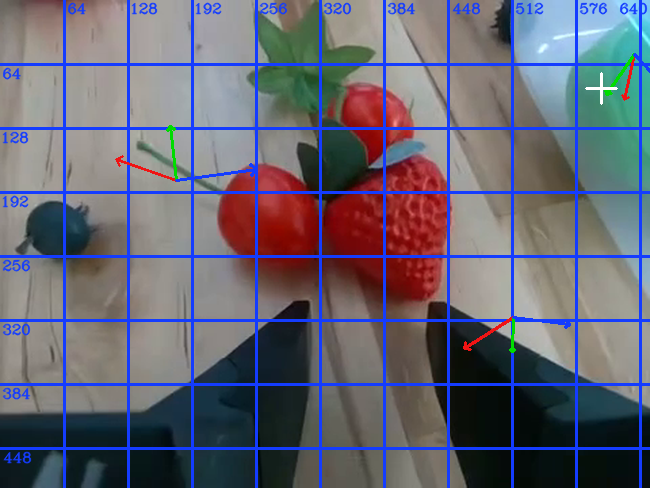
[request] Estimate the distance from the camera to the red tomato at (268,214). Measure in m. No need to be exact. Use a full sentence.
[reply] The camera's distance to the red tomato at (268,214) comes out to 0.10 metres.
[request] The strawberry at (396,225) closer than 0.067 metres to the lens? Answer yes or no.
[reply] No.
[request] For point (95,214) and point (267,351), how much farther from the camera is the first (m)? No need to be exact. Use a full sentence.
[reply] Point (95,214) is farther from the camera than point (267,351) by 0.04 metres.
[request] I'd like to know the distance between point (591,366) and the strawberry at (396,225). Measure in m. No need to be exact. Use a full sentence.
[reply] The straight-line distance between point (591,366) and the strawberry at (396,225) is 0.06 metres.
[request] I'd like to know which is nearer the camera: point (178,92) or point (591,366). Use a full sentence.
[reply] In the comparison between point (178,92) and point (591,366), the closer to the camera is point (591,366).
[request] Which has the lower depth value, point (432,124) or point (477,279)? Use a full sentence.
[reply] Between point (432,124) and point (477,279), the one that comes first in depth is point (477,279).
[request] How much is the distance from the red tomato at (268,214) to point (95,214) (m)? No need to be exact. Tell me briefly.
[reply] The red tomato at (268,214) and point (95,214) are 0.06 metres apart.
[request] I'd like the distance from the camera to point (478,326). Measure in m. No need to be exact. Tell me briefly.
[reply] Looking through the camera, point (478,326) is about 0.09 metres away.
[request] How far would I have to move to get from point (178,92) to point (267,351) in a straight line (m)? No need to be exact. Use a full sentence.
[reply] Point (267,351) lies at a distance from point (178,92) of about 0.10 metres.
